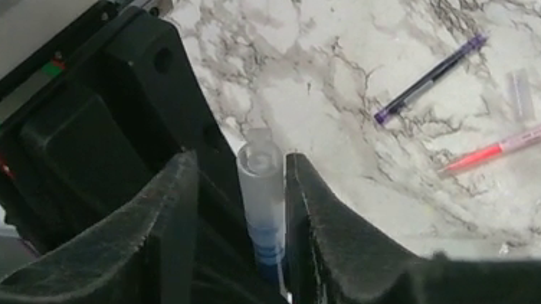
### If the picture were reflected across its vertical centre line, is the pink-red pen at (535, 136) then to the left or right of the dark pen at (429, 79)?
left

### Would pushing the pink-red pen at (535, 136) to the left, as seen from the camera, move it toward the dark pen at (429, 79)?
yes

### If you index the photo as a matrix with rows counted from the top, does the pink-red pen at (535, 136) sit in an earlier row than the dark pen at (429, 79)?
no

